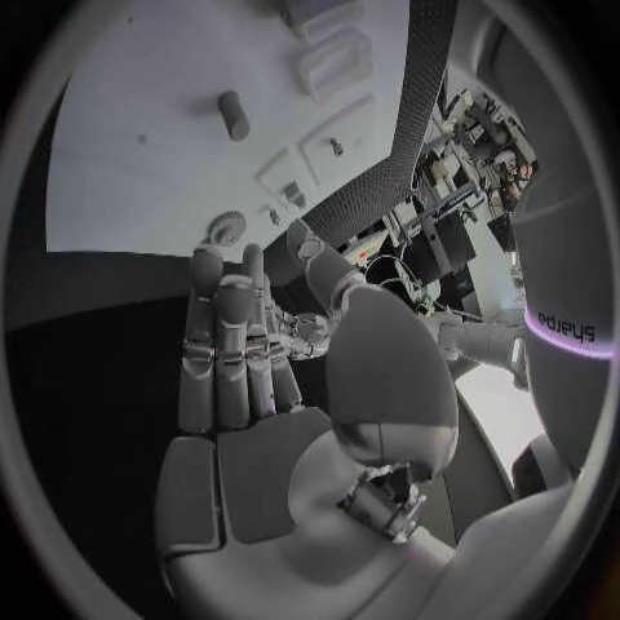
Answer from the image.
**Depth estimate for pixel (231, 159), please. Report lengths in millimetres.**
156 mm

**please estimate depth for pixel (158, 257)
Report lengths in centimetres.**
20.1 cm

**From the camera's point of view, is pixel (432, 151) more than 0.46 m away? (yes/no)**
yes

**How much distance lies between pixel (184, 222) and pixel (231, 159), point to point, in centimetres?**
9.4 cm

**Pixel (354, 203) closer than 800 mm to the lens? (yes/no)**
yes

